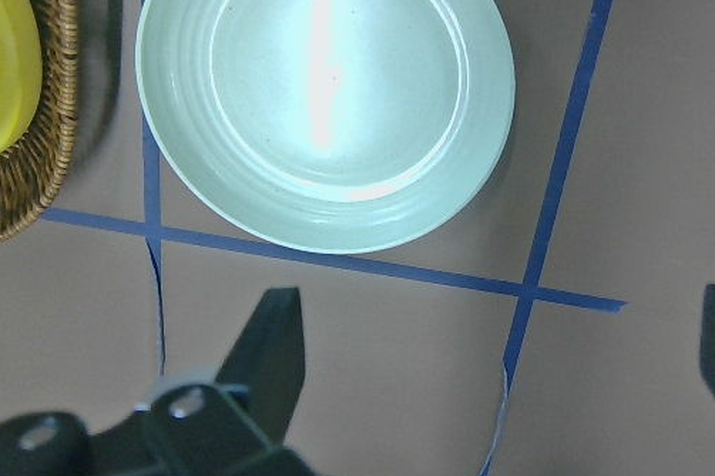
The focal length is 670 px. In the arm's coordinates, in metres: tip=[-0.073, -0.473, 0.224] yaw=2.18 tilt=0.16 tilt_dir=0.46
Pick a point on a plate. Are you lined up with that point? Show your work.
Plate: at (325, 73)
Where the gripper would land: (491, 75)
Gap right in the image: about -0.091 m
Gap up in the image: about -0.001 m
Image right, in the arm's axes = (cos(yaw), sin(yaw)) = (cos(2.18), sin(2.18)) = (-0.572, 0.820)
Image up, in the arm's axes = (-sin(yaw), cos(yaw)) = (-0.820, -0.572)
Move = gap right * image right + gap up * image up = -0.091 * (-0.572, 0.820) + (-0.001) * (-0.820, -0.572) = (0.053, -0.074) m
New position = tip + move = (-0.073, -0.473) + (0.053, -0.074) = (-0.020, -0.547) m
Length of the move = sqrt(0.053^2 + (-0.074)^2) = 0.091 m
Lined up (within 0.02 m)? 0.091 >= 0.02, so no
